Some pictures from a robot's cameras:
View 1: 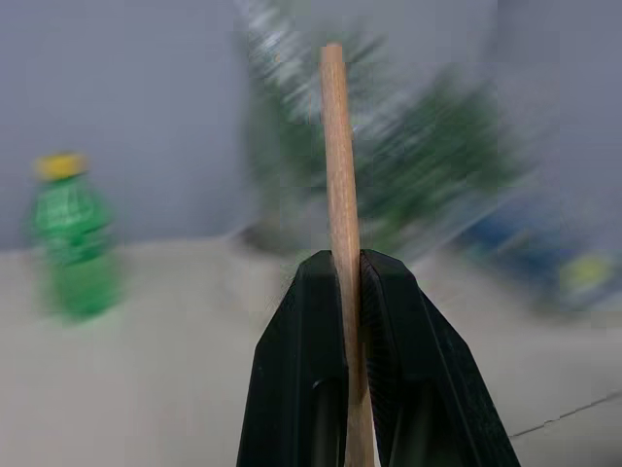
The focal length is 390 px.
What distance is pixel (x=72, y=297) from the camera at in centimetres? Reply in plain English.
Measured from the camera, pixel (x=72, y=297) is 37 cm away.
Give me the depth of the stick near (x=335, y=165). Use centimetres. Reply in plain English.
The distance between the camera and the stick near (x=335, y=165) comes out to 10 cm.
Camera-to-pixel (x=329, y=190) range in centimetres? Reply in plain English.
The z-distance from the camera to pixel (x=329, y=190) is 10 cm.
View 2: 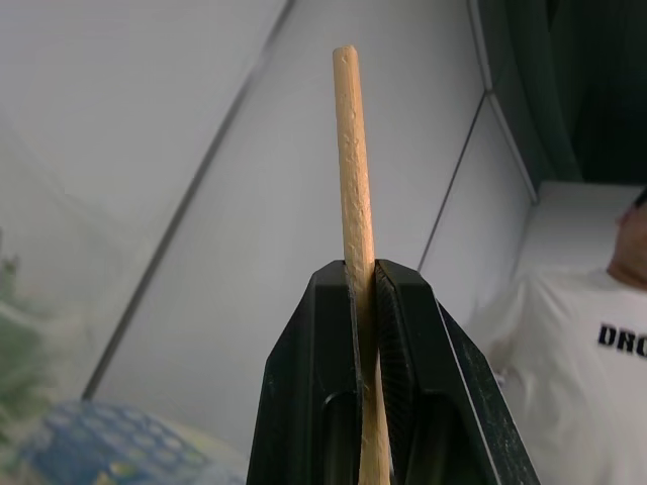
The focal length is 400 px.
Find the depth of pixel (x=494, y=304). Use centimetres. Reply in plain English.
The distance between the camera and pixel (x=494, y=304) comes out to 98 cm.
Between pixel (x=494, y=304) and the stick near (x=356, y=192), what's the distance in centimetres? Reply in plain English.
The straight-line distance between pixel (x=494, y=304) and the stick near (x=356, y=192) is 99 cm.
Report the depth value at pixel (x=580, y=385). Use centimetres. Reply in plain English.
From the look of it, pixel (x=580, y=385) is 81 cm from the camera.
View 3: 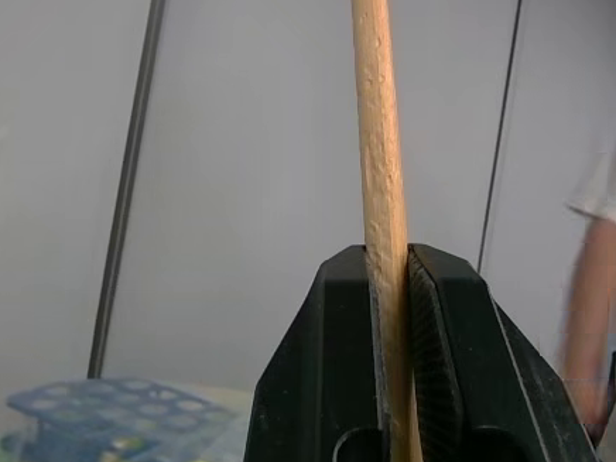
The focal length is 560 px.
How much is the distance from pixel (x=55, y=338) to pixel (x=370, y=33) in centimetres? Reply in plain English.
Pixel (x=370, y=33) lies at a distance from pixel (x=55, y=338) of about 91 cm.
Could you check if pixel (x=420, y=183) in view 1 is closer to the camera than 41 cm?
Yes.
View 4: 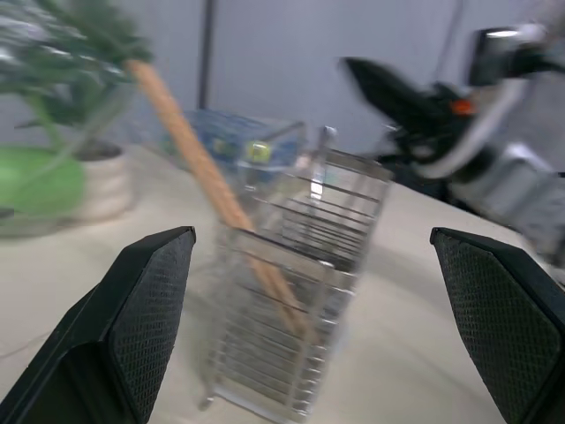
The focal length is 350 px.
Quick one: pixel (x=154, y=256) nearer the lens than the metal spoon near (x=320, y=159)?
Yes.
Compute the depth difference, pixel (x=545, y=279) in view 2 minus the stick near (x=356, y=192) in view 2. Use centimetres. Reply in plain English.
Pixel (x=545, y=279) in view 2 sits deeper in the scene than the stick near (x=356, y=192) in view 2, by 85 cm.
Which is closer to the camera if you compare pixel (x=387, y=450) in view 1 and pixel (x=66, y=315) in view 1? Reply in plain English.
In the depth comparison of pixel (x=387, y=450) in view 1 and pixel (x=66, y=315) in view 1, the closer one is pixel (x=387, y=450) in view 1.
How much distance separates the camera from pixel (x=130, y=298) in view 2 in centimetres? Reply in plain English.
Pixel (x=130, y=298) in view 2 sits 87 cm from the camera.
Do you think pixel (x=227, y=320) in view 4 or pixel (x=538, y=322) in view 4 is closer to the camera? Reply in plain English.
Between pixel (x=227, y=320) in view 4 and pixel (x=538, y=322) in view 4, the one closer to the camera is pixel (x=538, y=322) in view 4.
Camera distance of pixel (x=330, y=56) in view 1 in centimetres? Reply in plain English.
The range from the camera to pixel (x=330, y=56) in view 1 is 11 cm.
